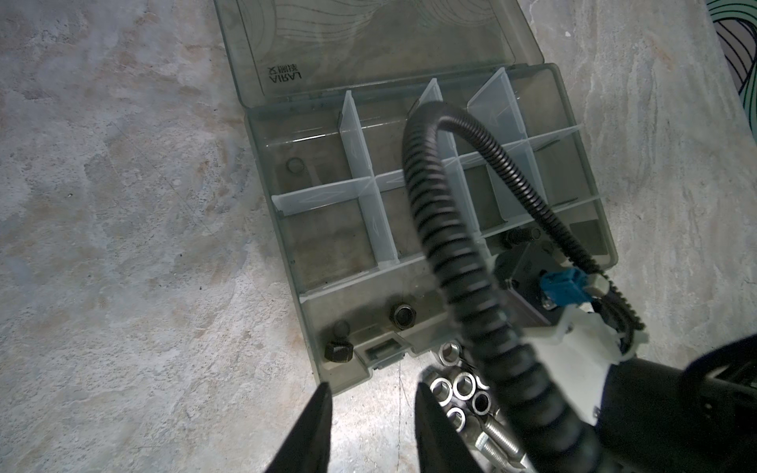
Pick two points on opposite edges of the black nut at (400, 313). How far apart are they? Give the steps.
Actual span ≈ 2.5 cm
Edge pixels: (393, 304), (412, 326)
Apparent span = √((412 − 393)² + (326 − 304)²) = 29 px
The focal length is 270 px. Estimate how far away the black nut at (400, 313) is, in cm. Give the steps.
Distance = focal length × actual span ÷ apparent span = 270 × 2.5 ÷ 29 = 23.3 cm
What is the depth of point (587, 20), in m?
0.352
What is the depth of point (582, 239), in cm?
28.1
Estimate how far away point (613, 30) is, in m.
0.363
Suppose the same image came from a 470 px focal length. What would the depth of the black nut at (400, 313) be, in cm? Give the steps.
Distance = focal length × actual span ÷ apparent span = 470 × 2.5 ÷ 29 = 40.5 cm
